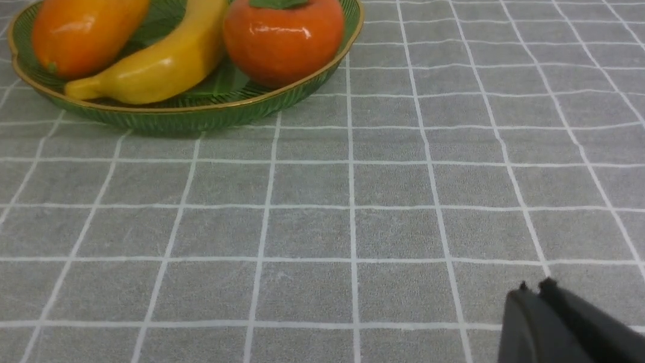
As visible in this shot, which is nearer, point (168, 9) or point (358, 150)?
point (358, 150)

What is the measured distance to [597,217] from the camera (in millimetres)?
295

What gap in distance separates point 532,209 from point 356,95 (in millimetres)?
150

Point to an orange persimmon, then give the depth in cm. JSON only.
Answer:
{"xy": [283, 29], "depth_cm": 34.8}

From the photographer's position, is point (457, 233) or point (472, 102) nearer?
point (457, 233)

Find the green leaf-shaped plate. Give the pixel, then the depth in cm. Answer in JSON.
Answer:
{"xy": [193, 118], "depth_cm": 32.4}

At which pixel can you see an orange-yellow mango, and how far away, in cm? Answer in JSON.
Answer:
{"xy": [89, 20], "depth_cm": 36.8}

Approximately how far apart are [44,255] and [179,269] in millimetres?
72

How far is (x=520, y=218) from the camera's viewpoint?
0.295 metres

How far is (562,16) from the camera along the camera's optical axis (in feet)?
1.564

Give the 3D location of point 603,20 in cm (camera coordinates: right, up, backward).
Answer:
(23.9, 13.7, -46.9)

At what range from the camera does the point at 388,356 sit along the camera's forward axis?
235mm

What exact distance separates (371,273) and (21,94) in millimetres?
292

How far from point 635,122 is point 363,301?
0.759ft

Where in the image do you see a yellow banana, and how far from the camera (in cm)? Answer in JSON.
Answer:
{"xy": [168, 62], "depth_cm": 36.4}

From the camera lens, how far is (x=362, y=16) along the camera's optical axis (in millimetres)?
393

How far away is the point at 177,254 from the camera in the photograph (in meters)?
0.280

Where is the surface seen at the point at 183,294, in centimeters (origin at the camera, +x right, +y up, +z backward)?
(-6.6, -5.4, -26.1)

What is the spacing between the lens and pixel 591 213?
0.974ft

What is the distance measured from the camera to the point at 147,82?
360 mm
